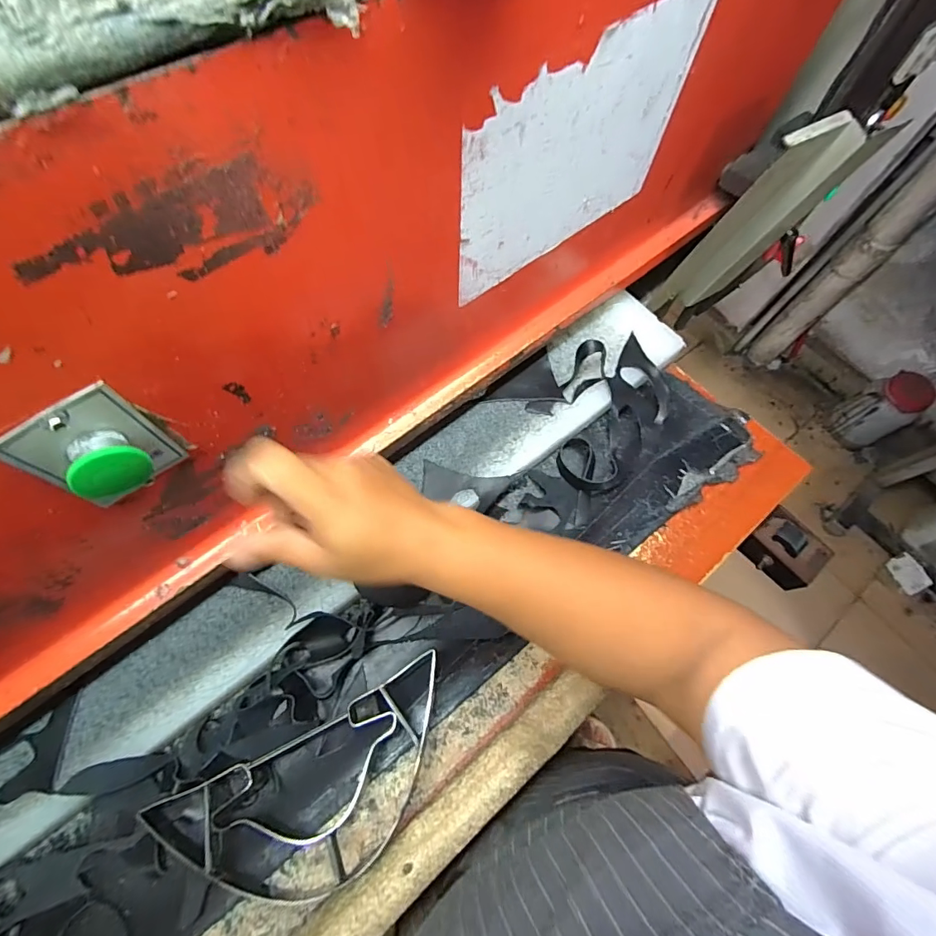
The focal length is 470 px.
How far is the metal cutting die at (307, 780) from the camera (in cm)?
40.2
